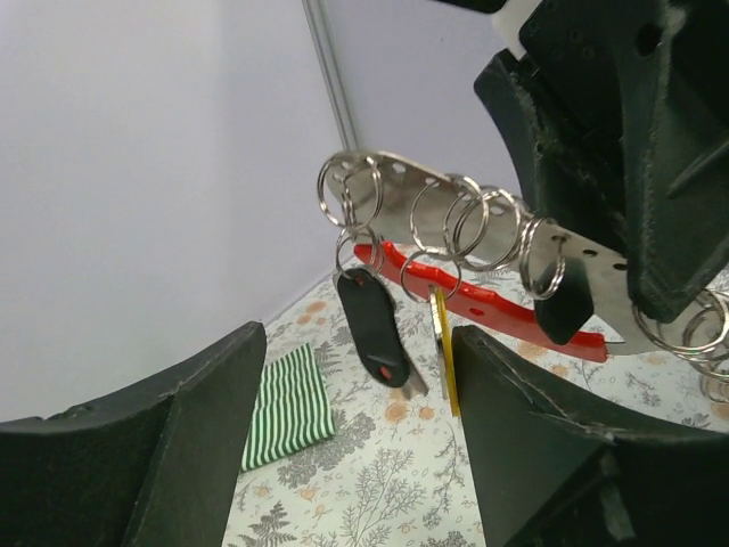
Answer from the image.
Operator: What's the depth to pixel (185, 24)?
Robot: 67.2cm
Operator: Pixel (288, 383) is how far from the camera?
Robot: 64.5cm
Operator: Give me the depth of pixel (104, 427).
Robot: 6.2cm
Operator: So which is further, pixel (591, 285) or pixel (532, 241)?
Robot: Pixel (591, 285)
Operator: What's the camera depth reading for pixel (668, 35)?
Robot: 12.3cm
